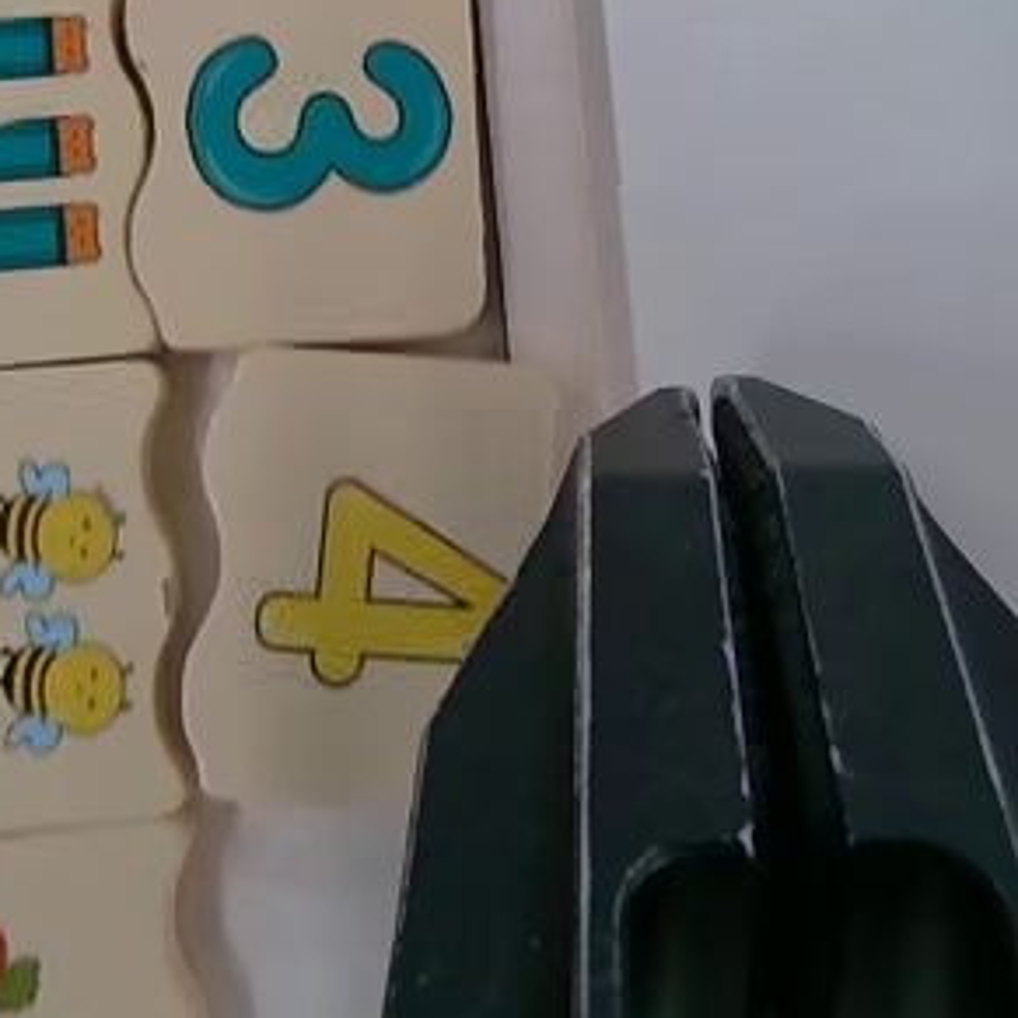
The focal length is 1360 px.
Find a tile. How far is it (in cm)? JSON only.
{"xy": [299, 40], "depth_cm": 11.1}
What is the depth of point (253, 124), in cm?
10.9
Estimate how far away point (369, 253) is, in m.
0.110
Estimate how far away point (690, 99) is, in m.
0.116
